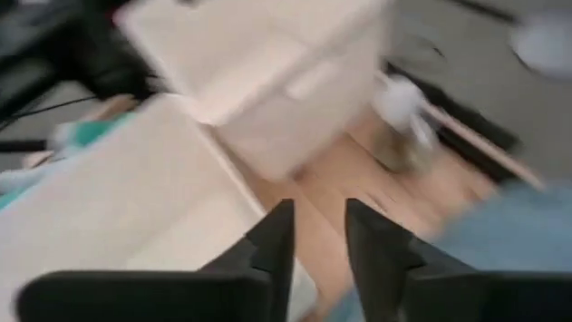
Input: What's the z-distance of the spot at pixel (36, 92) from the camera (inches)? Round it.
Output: 36 in
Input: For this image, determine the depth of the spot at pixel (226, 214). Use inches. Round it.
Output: 20 in
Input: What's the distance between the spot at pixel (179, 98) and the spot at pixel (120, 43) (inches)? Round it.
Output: 14 in
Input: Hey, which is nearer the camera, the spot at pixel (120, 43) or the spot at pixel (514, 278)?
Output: the spot at pixel (514, 278)
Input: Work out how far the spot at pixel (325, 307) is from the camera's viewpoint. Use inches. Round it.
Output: 16 in
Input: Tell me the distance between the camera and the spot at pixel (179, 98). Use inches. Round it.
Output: 15 in
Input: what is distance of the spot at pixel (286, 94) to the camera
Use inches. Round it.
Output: 14 in
